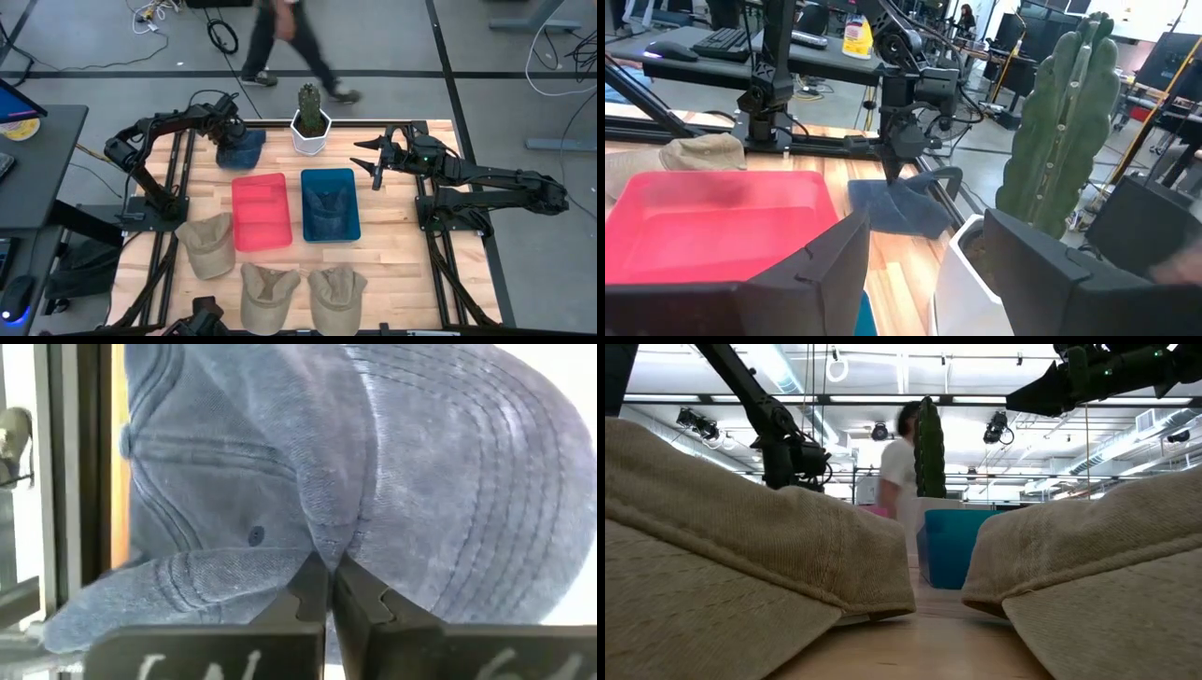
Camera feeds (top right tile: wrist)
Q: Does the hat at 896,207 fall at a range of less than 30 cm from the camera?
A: no
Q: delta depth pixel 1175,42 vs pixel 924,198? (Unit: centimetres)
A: Looks like 150.1 cm.
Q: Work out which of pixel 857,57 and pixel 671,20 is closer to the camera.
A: Pixel 857,57 is closer to the camera.
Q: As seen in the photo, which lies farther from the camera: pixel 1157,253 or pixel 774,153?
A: Pixel 1157,253 is the farther one.
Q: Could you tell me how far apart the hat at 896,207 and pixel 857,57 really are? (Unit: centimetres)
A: Approximately 74.7 cm.
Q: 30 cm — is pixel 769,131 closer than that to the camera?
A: no
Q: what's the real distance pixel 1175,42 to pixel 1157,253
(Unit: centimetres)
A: 144.1 cm or so.
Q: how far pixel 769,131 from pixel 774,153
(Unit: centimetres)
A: About 4.9 cm apart.
